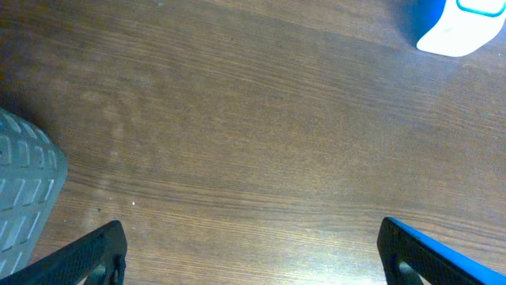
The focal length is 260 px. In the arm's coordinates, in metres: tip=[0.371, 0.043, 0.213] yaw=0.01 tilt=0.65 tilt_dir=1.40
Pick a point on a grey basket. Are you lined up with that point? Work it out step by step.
Grey basket: pixel (32, 158)
Where the gripper would land, going straight down: (226, 202)
Offset right in the picture ≈ -0.165 m
Offset up in the picture ≈ 0.038 m
Picture right, in the arm's axes = (cos(yaw), sin(yaw)) = (cos(0.01), sin(0.01)) = (1.000, 0.010)
Picture up, in the arm's axes = (-sin(yaw), cos(yaw)) = (-0.010, 1.000)
Move = offset right × picture right + offset up × picture up = -0.165 × (1.000, 0.010) + 0.038 × (-0.010, 1.000) = (-0.165, 0.036) m
New position = tip + move = (0.371, 0.043) + (-0.165, 0.036) = (0.206, 0.079) m
Length of the move = √((-0.165)² + 0.036²) = 0.169 m
Lined up (within 0.02 m)? 0.169 ≥ 0.02, so no
